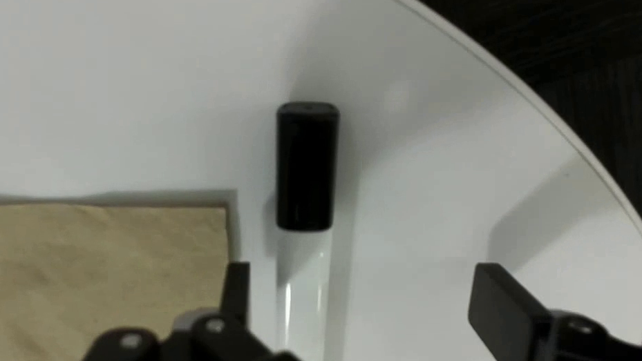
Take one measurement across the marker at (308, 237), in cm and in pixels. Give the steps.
Physical span ≈ 1.7 cm
Edges: (278, 237), (331, 238)
Span in the image = √((331 − 278)² + (238 − 237)²) = 53 px
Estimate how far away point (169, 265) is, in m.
0.173
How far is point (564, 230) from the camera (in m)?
0.163
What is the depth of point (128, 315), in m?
0.185
